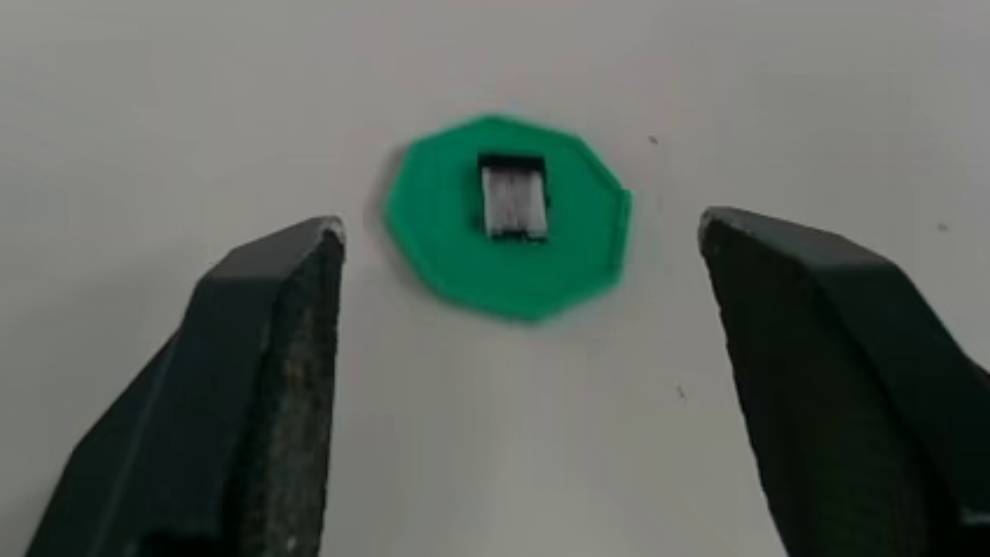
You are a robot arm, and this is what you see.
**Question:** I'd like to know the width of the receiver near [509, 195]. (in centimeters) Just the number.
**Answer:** 1.3

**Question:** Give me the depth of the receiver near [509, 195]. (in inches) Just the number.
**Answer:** 7.4

